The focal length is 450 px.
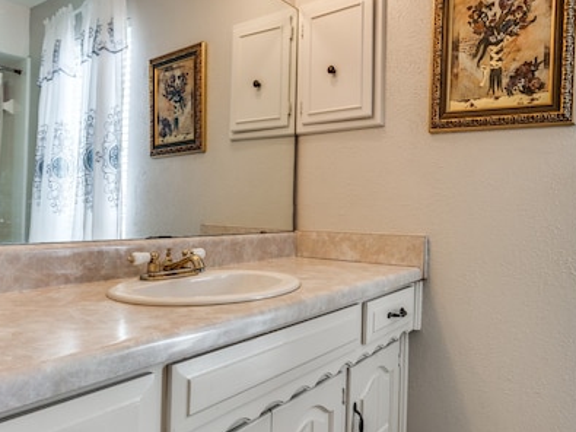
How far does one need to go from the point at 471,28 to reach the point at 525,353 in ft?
3.29

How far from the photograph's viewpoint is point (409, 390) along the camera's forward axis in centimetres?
152

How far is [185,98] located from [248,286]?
619mm

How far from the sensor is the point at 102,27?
3.85ft

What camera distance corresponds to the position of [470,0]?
1.38 metres

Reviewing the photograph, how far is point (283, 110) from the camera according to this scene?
1.77 metres

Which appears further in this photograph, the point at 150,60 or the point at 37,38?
the point at 150,60

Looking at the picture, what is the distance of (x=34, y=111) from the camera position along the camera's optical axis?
104 centimetres

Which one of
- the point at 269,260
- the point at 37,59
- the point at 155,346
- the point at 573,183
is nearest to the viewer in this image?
the point at 155,346

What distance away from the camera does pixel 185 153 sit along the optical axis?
4.65 ft

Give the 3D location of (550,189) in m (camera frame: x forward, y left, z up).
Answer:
(1.27, -0.75, 0.08)

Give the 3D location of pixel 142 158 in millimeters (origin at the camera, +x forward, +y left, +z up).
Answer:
(1290, 412, 163)

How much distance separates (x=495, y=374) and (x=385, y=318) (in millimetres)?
413

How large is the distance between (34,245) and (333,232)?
0.99 metres

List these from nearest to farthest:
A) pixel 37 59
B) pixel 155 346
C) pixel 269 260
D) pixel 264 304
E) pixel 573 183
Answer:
1. pixel 155 346
2. pixel 264 304
3. pixel 37 59
4. pixel 573 183
5. pixel 269 260

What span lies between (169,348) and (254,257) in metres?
0.93

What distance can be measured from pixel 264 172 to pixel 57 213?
787 mm

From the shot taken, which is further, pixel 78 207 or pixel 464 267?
pixel 464 267

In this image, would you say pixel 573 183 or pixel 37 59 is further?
pixel 573 183

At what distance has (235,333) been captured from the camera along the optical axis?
768 mm

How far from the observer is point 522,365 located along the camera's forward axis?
4.33 feet

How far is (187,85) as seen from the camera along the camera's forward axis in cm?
143

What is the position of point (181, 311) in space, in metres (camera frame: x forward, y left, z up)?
(0.80, 0.19, -0.17)
